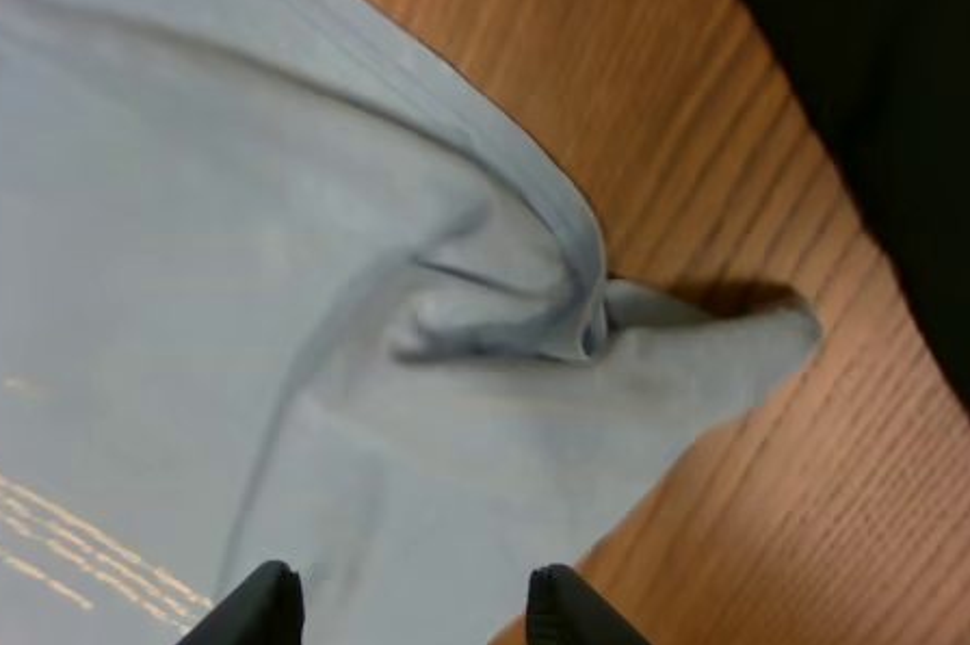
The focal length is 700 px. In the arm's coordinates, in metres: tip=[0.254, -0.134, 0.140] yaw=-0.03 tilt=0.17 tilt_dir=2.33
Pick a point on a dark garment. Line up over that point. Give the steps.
Dark garment: pixel (945, 50)
Going straight down, the gripper lands at: (467, 312)
Error right in the image ≈ 0.129 m
Error up in the image ≈ 0.082 m
Image right, in the arm's axes = (cos(yaw), sin(yaw)) = (cos(-0.03), sin(-0.03)) = (1.000, -0.030)
Image up, in the arm's axes = (-sin(yaw), cos(yaw)) = (0.030, 1.000)
Move = error right · image right + error up · image up = 0.129 · (1.000, -0.030) + 0.082 · (0.030, 1.000) = (0.131, 0.078) m
Goal = tip + move = (0.254, -0.134) + (0.131, 0.078) = (0.385, -0.056) m
Distance to move = √(0.131² + 0.078²) = 0.152 m
Lined up already (within 0.02 m)? 0.152 ≥ 0.02, so no
